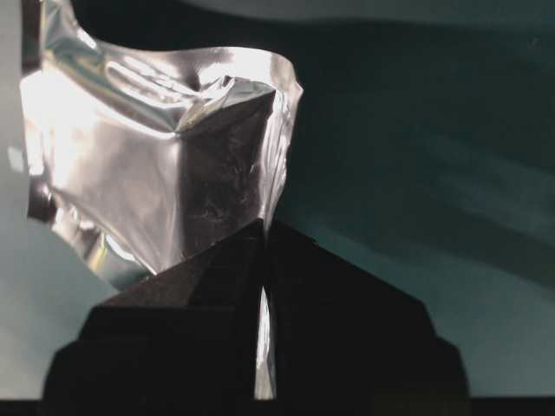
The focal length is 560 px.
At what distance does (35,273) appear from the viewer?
29.6 centimetres

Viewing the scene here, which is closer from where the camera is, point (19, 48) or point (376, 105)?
point (376, 105)

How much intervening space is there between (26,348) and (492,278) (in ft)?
0.898

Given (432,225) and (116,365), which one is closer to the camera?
(116,365)

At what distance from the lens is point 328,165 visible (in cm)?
17.5

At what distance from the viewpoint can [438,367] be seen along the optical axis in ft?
0.252

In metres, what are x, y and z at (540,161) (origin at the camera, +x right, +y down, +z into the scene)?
(0.067, -0.014, 0.142)

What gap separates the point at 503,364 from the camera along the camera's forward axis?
0.540ft

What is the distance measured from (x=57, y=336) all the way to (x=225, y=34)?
0.200 meters

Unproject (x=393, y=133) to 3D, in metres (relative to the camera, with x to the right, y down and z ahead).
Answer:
(0.034, -0.024, 0.160)

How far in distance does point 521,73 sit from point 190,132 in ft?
0.328

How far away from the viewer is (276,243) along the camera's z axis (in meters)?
0.130

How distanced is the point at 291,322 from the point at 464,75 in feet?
0.292

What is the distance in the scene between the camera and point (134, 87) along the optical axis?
19.3cm

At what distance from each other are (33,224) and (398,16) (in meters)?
0.210

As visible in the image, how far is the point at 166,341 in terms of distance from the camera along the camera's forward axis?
8.1 centimetres

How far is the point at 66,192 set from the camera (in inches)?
9.21

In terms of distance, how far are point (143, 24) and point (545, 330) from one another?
16.3cm

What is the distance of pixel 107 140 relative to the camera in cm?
21.0

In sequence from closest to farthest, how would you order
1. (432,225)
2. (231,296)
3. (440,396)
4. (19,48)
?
1. (440,396)
2. (231,296)
3. (432,225)
4. (19,48)

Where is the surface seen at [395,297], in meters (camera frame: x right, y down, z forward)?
(0.020, 0.014, 0.093)

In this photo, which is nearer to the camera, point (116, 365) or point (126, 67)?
point (116, 365)

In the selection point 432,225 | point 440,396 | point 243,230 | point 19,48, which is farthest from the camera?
point 19,48
